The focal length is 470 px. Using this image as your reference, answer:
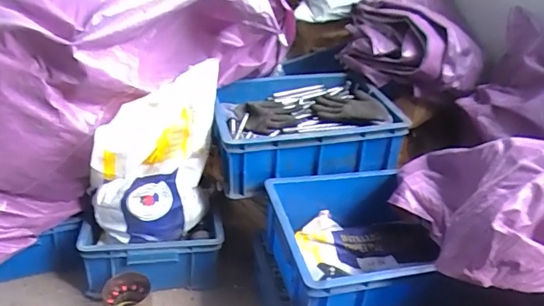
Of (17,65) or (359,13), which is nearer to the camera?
(17,65)

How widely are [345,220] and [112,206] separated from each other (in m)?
0.493

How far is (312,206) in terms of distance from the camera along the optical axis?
3.298ft

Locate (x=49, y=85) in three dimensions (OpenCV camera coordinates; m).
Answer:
(-0.375, -0.113, 0.785)

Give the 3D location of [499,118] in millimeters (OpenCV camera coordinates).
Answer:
(493, -74, 1020)

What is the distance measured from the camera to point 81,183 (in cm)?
95.8

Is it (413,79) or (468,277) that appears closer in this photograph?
(468,277)

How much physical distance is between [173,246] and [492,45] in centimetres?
107.5

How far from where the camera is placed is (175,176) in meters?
0.960

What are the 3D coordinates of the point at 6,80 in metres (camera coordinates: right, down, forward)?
(-0.439, -0.120, 0.771)

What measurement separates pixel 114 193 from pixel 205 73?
0.304m

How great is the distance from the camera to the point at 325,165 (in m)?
0.978

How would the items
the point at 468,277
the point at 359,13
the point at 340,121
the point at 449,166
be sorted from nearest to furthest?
the point at 468,277, the point at 449,166, the point at 340,121, the point at 359,13

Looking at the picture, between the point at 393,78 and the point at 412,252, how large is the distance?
1.300 ft

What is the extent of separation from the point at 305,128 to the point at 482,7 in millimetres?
705

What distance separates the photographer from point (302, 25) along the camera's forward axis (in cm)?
132.2

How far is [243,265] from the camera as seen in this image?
40.47 inches

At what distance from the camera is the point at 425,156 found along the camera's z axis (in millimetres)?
1003

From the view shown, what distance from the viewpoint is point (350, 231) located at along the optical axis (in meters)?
1.029

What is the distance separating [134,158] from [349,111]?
458mm

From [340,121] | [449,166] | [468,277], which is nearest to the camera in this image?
[468,277]

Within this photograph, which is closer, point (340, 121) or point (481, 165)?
point (481, 165)

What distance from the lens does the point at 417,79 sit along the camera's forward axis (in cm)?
108.5
